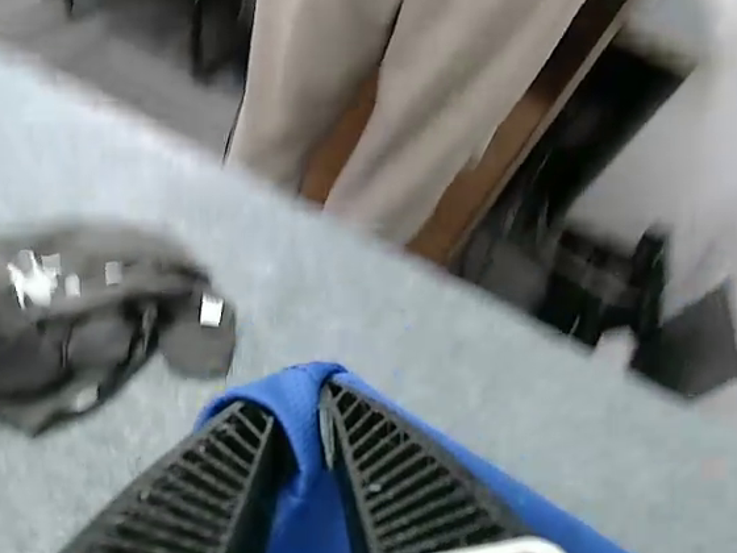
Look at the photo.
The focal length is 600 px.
[request] In three-dimensional space, how far apart are the crumpled grey shirt at 63,317 and pixel 316,19 (mm)? Answer in a sentence.
[reply] My estimate is 453 mm.
[request] What's the camera's distance to pixel 208,235 (mm)? Answer in a sentence.
[reply] Its depth is about 496 mm.
[request] Which sits further from the lens, pixel 316,19 or the crumpled grey shirt at 63,317? Answer in a sentence.
[reply] Pixel 316,19 is the farther one.
[request] What's the camera depth reading for pixel 307,432 (mm)? Answer in a sentence.
[reply] I'd say 123 mm.
[request] What's the range from the camera to pixel 604,490 (mm)? Answer in a sentence.
[reply] Its depth is about 449 mm.
[request] distance camera pixel 100,345
Answer in mm. Tell me briefly.
[reply] Maybe 384 mm.
